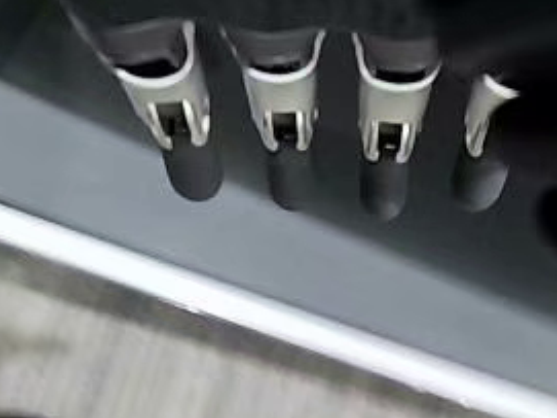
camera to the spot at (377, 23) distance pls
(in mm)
88 mm.

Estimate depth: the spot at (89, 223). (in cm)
48.2 cm.

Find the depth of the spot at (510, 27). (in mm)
63 mm.

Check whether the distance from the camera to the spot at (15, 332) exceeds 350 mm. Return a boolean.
True

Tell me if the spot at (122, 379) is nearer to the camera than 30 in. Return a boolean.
True

